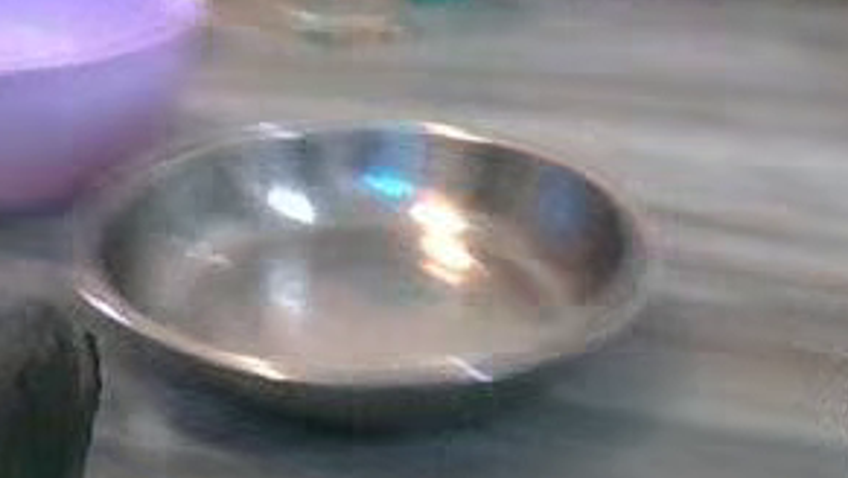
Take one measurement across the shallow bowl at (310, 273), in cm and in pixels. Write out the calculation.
Actual size ≈ 14.7 cm
Edges: (80, 273), (645, 273)
Apparent size = 645 - 80 = 565 px
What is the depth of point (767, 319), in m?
0.344
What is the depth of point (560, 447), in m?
0.290
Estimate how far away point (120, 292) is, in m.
0.318
